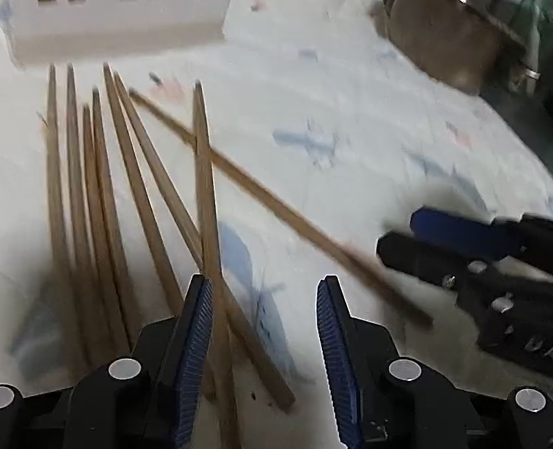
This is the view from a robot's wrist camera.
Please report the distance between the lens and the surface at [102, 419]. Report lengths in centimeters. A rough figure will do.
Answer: 6
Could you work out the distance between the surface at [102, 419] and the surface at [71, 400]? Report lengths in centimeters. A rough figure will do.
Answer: 1
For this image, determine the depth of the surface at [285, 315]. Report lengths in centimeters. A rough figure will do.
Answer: 20
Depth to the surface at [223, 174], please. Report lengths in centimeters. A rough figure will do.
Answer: 25
